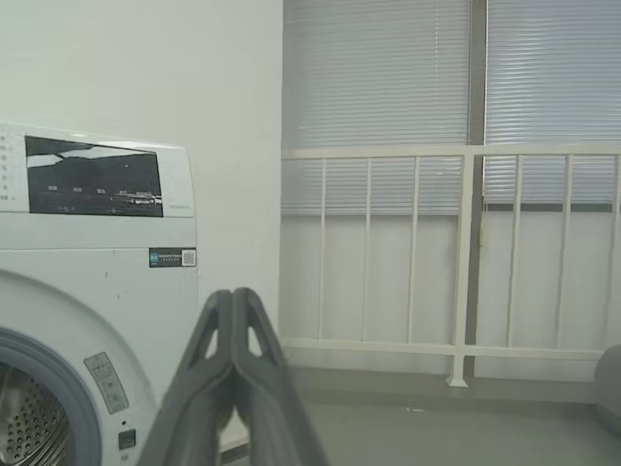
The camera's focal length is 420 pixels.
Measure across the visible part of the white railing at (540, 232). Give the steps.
Real size ≈ 84.3 cm
Edge pixels: (540, 144), (540, 357)
Size in pixels = 357 - 144 = 213 px
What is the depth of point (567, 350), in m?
1.643
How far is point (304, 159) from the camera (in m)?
1.736
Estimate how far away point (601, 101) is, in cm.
147.3
